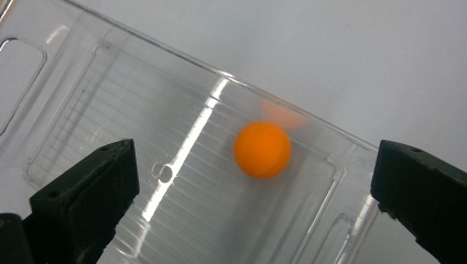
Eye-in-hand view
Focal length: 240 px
**Question:** Across, is the small orange ball at <261, 145> bigger than 6 centimetres? Answer yes or no.
**Answer:** No.

